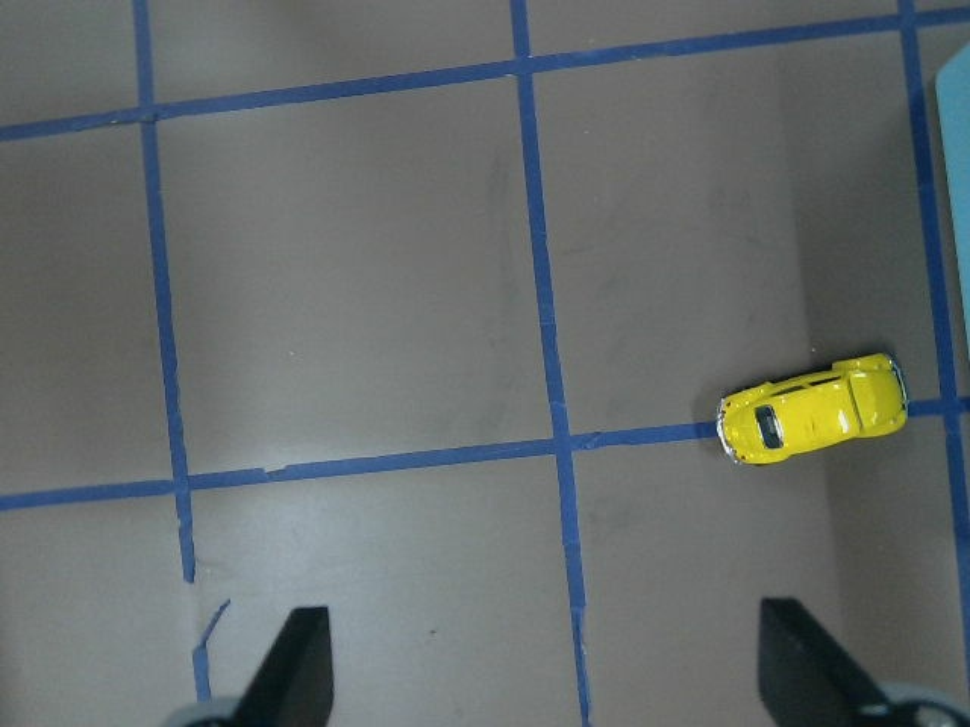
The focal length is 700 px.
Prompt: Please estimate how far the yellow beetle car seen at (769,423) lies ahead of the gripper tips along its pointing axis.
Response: about 25 cm

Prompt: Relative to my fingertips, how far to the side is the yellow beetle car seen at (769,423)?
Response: 15 cm right

